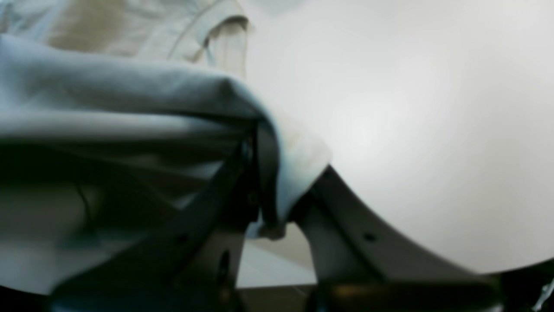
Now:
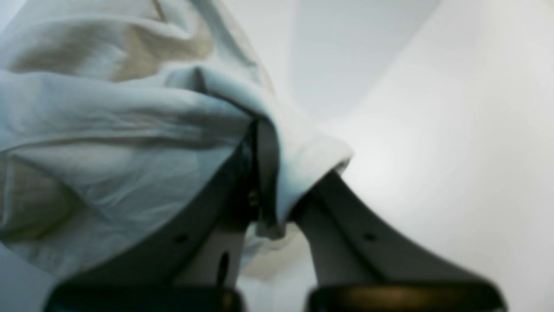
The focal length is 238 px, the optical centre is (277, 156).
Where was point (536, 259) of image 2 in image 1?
[488, 115]
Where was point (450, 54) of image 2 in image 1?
out of view
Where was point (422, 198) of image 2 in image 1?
[374, 69]
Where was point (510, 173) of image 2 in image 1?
[448, 44]
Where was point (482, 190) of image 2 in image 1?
[427, 59]
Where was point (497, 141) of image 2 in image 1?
[432, 18]
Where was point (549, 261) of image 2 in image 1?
[501, 116]
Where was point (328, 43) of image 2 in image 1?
out of view
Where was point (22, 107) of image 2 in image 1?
out of view
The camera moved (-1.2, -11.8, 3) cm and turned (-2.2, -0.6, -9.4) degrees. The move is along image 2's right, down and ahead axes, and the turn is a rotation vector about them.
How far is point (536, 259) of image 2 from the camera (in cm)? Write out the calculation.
Match in image 1: (488, 115)
Lens distortion: too large to triangulate
Depth by eye ≈ 22.9 cm
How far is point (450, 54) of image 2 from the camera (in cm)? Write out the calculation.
Match in image 1: out of view, so can't triangulate
Depth by eye ≈ 21.9 cm
